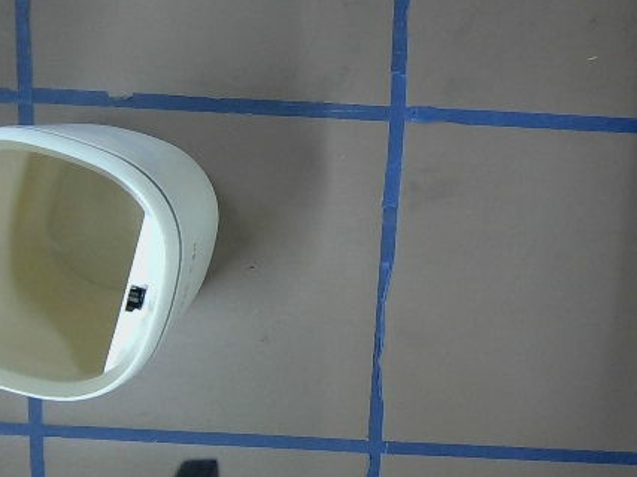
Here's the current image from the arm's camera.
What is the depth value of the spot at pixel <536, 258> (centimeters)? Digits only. 45.7
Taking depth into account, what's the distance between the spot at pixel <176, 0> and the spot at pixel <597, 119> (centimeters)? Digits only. 28.0
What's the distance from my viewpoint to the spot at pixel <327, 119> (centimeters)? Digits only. 44.9
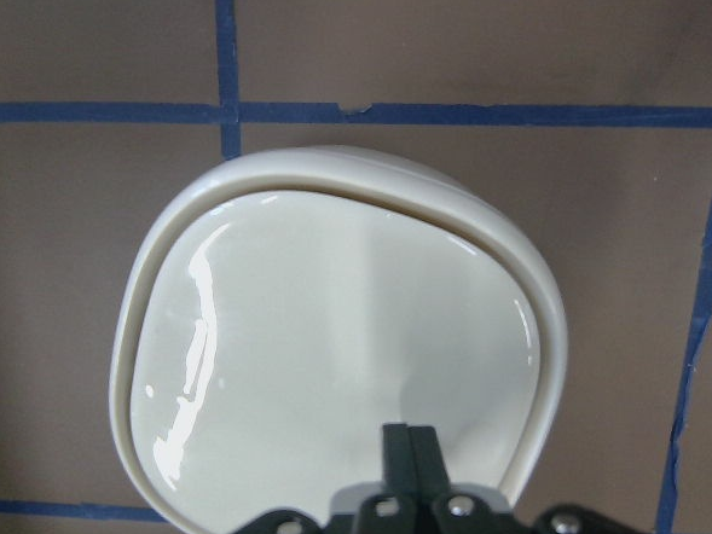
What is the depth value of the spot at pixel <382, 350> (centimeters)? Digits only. 15.7
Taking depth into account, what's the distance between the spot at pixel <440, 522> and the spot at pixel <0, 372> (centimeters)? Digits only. 30.9
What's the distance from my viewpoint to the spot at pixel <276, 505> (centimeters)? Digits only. 17.5
